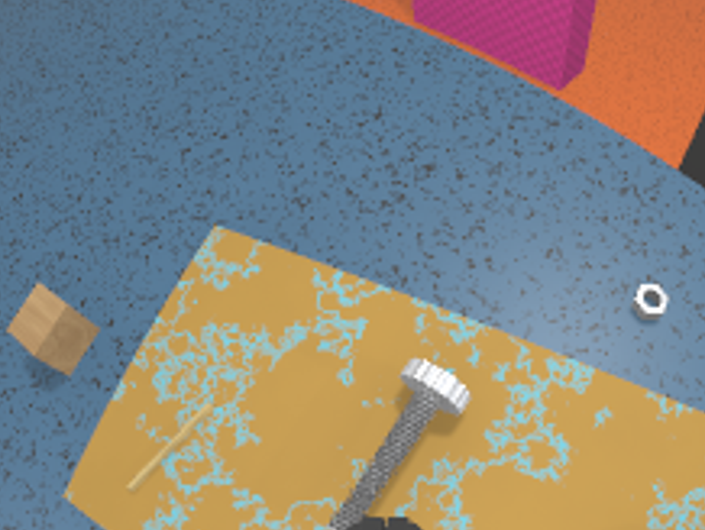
Which is farther away in this picture, the cube at pixel 53,331 or the bolt at pixel 402,434?
Answer: cube
Nearer to camera: point 425,21, or the nut at pixel 648,292?
Answer: nut at pixel 648,292
depth check: point 535,379 beyond point 312,4?
Answer: No
Can you estimate how far point 425,21 is from the bolt at pixel 402,434 in m? Number only.
Answer: 1.610
hey which is further back, point 515,108 or point 8,512
Answer: point 515,108
Depth to point 315,366, please. In m, please. Number only.
Answer: 0.323
How far does point 470,489 lie from the point of view of this shot in m? Number only.
Answer: 0.271
